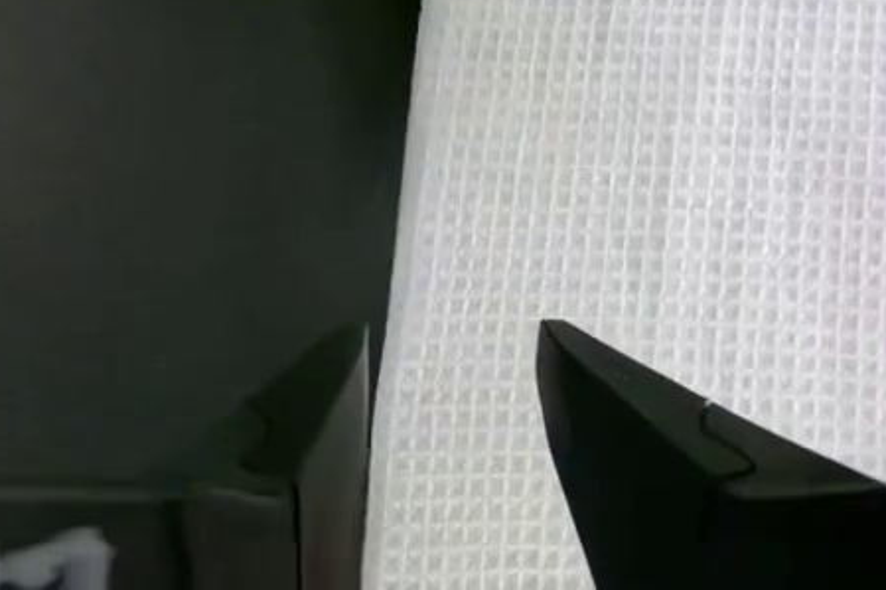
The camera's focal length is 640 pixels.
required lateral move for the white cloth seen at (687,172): right
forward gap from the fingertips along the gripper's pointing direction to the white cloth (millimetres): 128
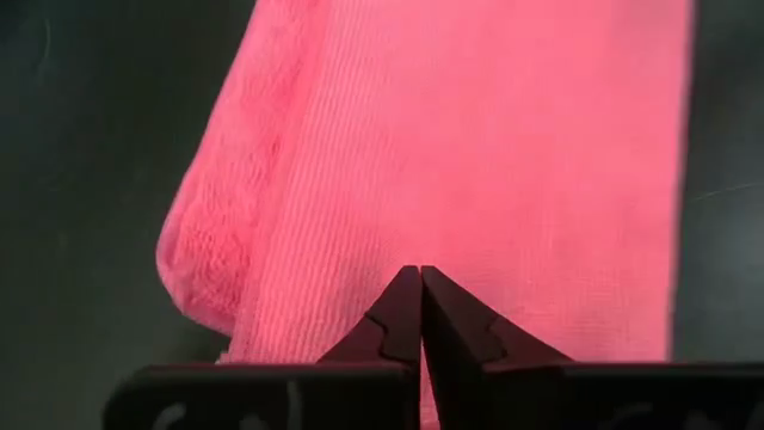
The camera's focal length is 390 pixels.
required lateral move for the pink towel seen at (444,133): right
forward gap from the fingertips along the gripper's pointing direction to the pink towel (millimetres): 47
